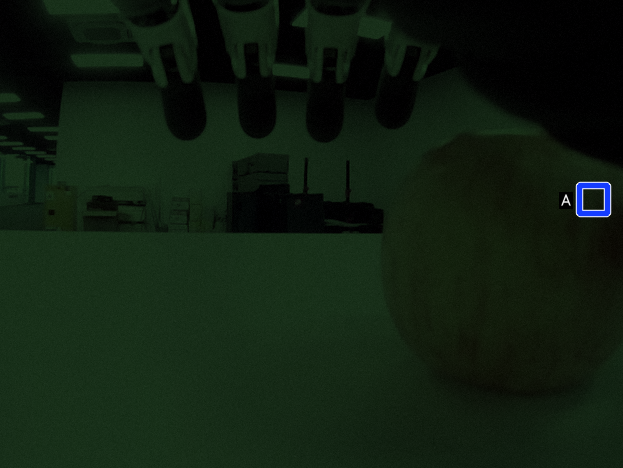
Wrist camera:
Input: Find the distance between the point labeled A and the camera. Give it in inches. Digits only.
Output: 3.5
